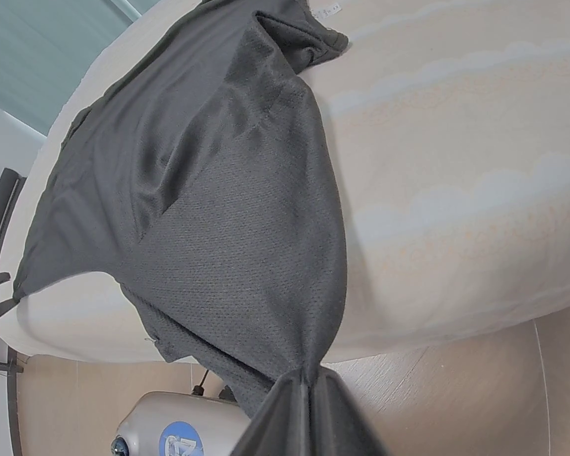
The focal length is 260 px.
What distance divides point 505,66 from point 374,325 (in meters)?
0.161

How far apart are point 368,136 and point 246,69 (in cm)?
9.9

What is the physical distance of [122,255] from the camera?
0.582 ft

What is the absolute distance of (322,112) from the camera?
0.145 m

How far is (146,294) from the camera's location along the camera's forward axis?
0.148 m

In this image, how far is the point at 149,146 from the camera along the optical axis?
205mm

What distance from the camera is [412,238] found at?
0.337 ft

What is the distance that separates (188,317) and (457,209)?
0.468 ft

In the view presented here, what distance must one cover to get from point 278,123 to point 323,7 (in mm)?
170

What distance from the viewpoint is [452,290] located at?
10.4 cm

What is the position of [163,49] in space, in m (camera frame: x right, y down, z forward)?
(-0.194, -0.279, 0.339)

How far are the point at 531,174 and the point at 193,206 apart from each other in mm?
173

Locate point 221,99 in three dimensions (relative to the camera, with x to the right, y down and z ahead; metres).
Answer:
(-0.045, -0.090, 0.169)

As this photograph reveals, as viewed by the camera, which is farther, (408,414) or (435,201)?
(408,414)

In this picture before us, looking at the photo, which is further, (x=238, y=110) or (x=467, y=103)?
(x=238, y=110)

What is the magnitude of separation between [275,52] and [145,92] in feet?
0.757

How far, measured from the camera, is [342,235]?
0.112m

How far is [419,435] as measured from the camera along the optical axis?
1.164ft

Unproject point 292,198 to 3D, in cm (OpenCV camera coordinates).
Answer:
(0.4, -1.4, 12.3)

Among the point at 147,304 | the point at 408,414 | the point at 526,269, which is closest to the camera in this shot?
the point at 526,269

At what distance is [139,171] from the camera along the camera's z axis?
0.615 feet

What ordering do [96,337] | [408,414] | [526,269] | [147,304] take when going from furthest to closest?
[408,414] → [96,337] → [147,304] → [526,269]
